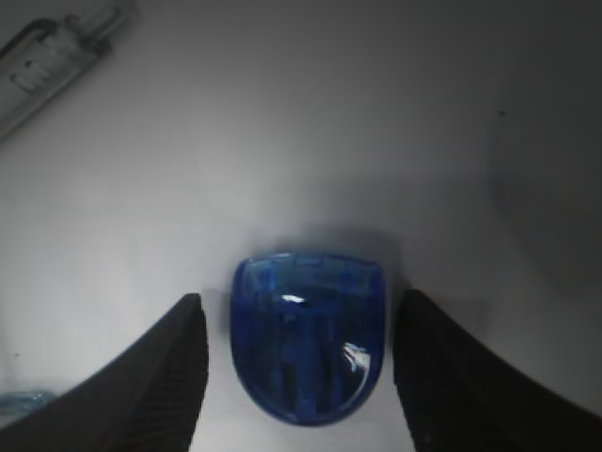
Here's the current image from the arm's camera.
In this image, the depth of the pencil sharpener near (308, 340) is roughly 10.8 centimetres.
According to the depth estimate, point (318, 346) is 10.8 centimetres from the camera.
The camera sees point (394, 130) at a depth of 11.1 centimetres.
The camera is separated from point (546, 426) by 6.4 centimetres.
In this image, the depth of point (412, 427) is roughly 10.5 centimetres.
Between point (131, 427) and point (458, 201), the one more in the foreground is point (131, 427).
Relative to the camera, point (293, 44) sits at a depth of 10.9 centimetres.
